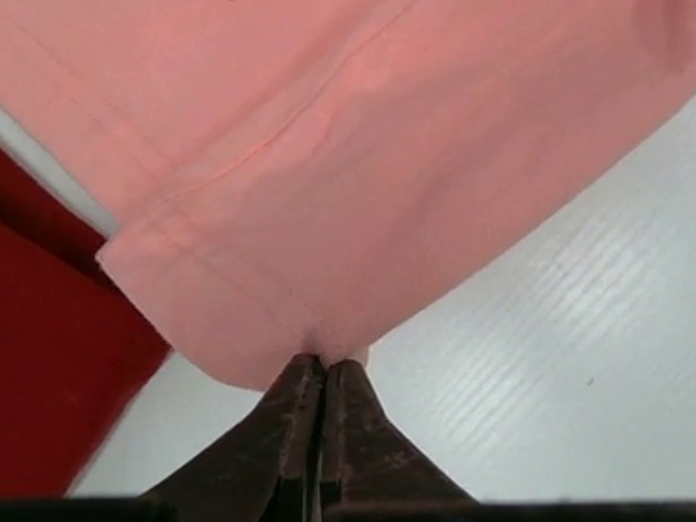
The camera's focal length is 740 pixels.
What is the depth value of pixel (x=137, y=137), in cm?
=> Estimated at 24.5 centimetres.
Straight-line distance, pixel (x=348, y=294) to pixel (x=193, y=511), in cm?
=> It comes to 16.6 centimetres.
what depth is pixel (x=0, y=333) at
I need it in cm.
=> 23.8 centimetres, roughly.
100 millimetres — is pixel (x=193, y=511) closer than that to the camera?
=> Yes.
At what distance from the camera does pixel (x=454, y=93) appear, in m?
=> Maybe 0.219 metres.
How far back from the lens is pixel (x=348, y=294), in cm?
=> About 23.7 centimetres from the camera.
